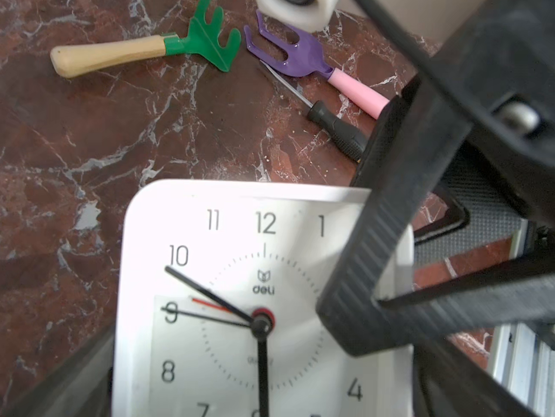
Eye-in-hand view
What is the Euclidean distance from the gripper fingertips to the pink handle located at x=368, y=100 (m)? 0.294
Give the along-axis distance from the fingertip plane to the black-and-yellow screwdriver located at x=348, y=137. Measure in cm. 21.7
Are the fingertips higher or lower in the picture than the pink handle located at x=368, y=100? lower
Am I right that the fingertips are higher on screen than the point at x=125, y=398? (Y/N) Y
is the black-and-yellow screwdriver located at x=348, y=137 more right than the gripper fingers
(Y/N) Y
